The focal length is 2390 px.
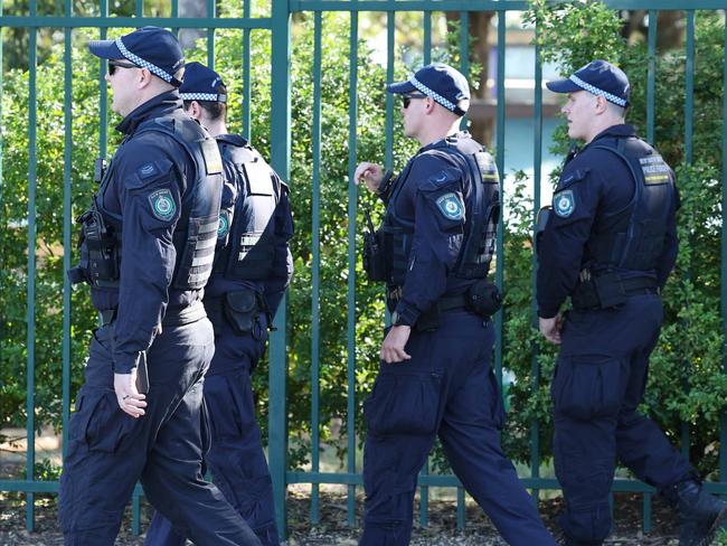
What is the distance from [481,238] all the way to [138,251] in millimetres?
2144

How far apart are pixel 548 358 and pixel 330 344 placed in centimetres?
139

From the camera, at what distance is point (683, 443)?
10.3 metres

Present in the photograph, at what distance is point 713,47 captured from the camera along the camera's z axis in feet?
35.2

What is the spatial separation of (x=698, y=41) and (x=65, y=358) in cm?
318

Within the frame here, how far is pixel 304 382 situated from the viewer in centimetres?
1158

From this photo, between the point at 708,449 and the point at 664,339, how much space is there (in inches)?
69.6

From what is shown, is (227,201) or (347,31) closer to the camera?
(227,201)

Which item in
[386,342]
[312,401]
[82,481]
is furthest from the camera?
[312,401]

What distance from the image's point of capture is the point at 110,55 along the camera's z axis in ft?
24.8

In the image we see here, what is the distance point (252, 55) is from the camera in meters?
11.7

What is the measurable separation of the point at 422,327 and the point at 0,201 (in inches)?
121

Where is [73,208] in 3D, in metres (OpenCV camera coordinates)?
(-1.35, -0.30, 11.09)

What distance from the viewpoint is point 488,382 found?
8963 millimetres

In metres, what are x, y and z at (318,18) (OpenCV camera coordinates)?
(-0.20, -1.11, 10.45)

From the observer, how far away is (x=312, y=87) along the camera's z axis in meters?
11.4

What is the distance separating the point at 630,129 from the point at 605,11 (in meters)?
0.89

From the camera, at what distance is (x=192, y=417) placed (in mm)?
7657

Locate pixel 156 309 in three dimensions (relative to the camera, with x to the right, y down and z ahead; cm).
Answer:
(-61, 11, 707)

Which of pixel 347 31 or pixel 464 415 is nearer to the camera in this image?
pixel 464 415

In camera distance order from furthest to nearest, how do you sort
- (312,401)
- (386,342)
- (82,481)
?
(312,401), (386,342), (82,481)

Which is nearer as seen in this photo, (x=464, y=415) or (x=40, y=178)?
(x=464, y=415)

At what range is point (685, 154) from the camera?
10.4 metres
